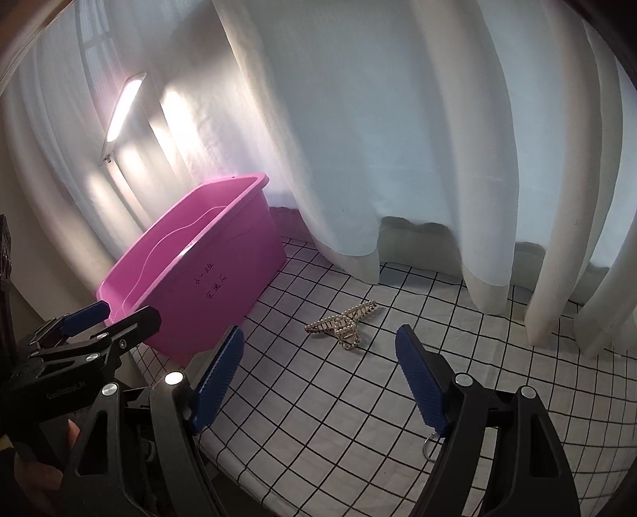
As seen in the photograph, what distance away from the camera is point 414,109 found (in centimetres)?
23.4

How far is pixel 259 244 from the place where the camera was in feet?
1.400

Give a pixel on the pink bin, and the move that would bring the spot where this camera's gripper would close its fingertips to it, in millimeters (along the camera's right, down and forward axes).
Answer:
(207,271), offset (-168, -37, 207)

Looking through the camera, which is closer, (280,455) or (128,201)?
(280,455)

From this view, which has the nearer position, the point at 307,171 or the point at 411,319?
the point at 307,171

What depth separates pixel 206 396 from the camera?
0.224 feet

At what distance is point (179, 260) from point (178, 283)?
0.036m

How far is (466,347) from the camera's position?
27.9cm

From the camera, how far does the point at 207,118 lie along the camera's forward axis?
359 mm

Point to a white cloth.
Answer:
[358, 438]

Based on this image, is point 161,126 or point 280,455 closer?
point 280,455

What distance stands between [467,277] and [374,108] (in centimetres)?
26.4

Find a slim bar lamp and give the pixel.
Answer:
(124, 105)

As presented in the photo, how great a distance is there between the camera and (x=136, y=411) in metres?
0.055

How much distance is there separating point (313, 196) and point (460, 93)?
0.223 meters

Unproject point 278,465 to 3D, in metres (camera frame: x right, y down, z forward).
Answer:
(-0.054, 0.250, 0.240)

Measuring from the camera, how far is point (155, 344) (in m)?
0.282

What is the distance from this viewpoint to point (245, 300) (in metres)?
0.425

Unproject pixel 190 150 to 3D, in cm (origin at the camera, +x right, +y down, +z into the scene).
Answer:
(-28.1, -26.4, 42.9)

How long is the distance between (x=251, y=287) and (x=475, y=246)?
0.365m
